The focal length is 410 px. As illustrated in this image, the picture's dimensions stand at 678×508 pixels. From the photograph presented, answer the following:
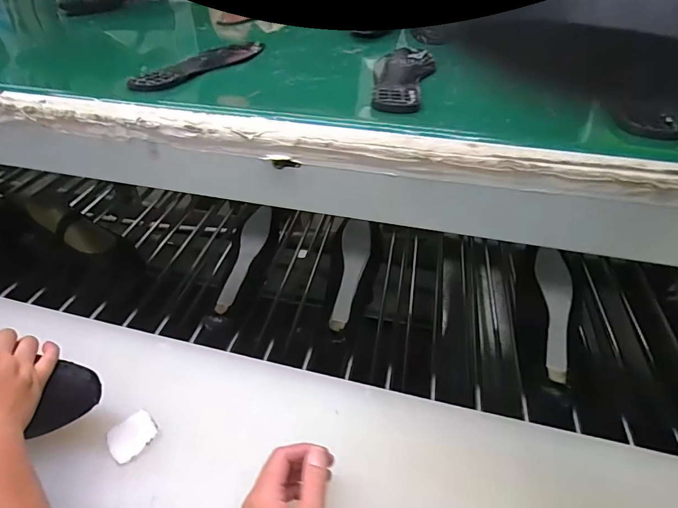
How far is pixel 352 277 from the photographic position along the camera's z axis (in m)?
0.70

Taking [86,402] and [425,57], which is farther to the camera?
[425,57]

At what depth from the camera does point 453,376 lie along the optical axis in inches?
36.27

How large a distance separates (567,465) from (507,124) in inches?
15.38

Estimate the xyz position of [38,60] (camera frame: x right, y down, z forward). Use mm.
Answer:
(-710, -459, 920)

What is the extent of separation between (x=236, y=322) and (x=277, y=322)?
0.918ft

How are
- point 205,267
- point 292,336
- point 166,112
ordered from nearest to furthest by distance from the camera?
point 166,112 < point 292,336 < point 205,267

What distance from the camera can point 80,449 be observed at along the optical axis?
0.44m

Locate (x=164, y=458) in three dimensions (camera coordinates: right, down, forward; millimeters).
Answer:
(-202, 235, 461)

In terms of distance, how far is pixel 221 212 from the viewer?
1.24 meters

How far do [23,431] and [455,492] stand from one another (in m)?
0.46

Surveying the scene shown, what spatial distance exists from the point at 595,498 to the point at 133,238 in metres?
1.16

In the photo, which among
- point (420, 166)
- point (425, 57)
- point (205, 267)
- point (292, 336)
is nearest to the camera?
point (420, 166)

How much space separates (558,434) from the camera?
51.8 centimetres

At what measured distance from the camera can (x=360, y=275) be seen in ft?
2.31

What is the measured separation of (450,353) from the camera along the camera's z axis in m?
0.94

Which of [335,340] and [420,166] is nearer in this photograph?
[420,166]

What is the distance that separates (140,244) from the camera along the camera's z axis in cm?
116.6

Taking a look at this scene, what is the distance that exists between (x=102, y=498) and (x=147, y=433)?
7.6 cm

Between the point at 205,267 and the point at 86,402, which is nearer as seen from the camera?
the point at 86,402

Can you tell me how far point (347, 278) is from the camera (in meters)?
0.70

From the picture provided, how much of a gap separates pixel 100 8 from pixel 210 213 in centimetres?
57.0

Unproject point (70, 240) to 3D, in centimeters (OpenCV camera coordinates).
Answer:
(-50.0, -2.6, 73.1)
